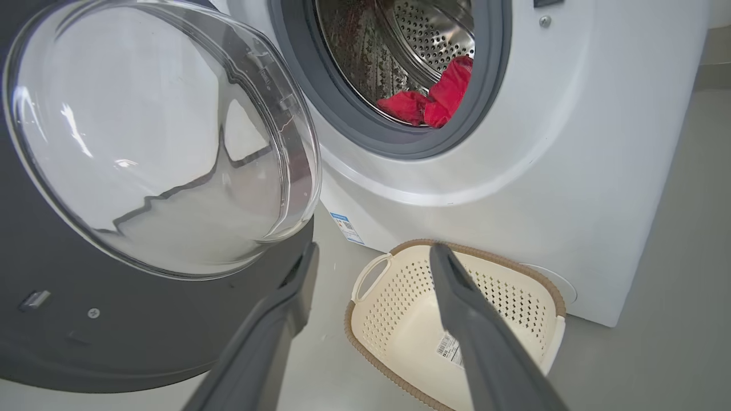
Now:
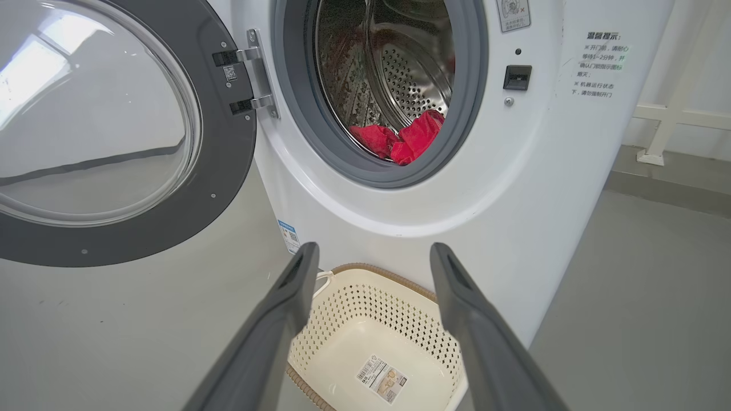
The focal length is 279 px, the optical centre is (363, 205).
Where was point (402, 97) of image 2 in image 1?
[427, 51]
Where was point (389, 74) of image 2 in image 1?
[408, 31]
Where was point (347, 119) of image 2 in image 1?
[373, 93]
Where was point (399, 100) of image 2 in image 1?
[424, 55]
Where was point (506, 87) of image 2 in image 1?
[538, 4]
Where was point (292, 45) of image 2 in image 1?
[296, 34]
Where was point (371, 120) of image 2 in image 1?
[399, 86]
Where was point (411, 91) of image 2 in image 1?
[435, 42]
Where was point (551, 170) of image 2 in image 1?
[618, 89]
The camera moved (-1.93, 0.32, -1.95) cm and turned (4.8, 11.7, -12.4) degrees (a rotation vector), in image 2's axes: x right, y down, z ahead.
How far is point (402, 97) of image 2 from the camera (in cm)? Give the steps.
In image 1: (427, 51)
Lens distortion: small
Without the rotation = (427, 51) rotated by (-4.8, -11.7, 12.4) degrees = (395, 95)
Disparity in x = 395 − 402 = -7 px, too small to triangulate
Depth by eye ≈ 69.0 cm
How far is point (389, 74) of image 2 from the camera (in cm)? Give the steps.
In image 1: (408, 31)
Lens distortion: small
Without the rotation = (408, 31) rotated by (-4.8, -11.7, 12.4) degrees = (382, 72)
Disparity in x = 382 − 389 = -7 px, too small to triangulate
Depth by eye ≈ 67.9 cm
